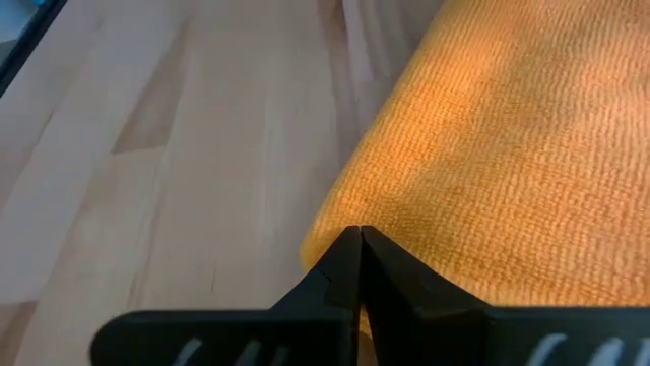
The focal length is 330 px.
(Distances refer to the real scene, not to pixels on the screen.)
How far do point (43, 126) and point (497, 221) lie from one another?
22.1 cm

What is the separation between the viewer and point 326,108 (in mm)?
141

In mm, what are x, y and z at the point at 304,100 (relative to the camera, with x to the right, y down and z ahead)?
(-11, -37, 146)

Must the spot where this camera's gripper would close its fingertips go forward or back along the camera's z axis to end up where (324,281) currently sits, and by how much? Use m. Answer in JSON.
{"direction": "back", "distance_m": 0.041}

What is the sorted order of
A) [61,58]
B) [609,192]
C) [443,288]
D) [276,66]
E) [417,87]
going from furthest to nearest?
1. [61,58]
2. [276,66]
3. [417,87]
4. [609,192]
5. [443,288]

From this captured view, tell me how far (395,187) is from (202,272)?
7.3 centimetres

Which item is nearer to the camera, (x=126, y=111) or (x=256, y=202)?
(x=256, y=202)

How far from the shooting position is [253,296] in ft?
0.35

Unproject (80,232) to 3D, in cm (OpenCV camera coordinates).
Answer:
(-10.2, 2.0, 13.3)

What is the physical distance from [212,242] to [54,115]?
0.444 ft

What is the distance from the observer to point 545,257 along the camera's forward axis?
94 millimetres

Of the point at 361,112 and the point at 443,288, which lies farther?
the point at 361,112

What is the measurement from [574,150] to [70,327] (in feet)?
0.59

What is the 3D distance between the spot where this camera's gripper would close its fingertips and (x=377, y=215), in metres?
0.01

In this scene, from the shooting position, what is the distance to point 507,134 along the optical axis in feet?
0.38

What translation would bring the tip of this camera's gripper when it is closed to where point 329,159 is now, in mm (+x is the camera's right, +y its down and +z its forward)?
(-11, -28, 19)

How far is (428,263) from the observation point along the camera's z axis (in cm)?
10.0

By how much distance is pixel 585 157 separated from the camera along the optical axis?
0.346 feet

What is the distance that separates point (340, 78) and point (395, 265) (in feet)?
0.33

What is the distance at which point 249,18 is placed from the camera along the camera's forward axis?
0.19 metres

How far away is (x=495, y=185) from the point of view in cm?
10.6

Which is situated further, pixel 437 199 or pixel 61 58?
pixel 61 58

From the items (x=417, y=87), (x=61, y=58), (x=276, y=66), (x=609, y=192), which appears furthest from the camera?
(x=61, y=58)

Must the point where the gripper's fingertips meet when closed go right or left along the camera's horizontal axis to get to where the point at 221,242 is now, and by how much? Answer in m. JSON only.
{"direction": "left", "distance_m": 0.049}

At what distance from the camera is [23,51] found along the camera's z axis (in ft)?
0.72

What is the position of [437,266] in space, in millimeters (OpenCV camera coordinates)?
(32, 25, 99)

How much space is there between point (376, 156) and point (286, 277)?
0.05 m
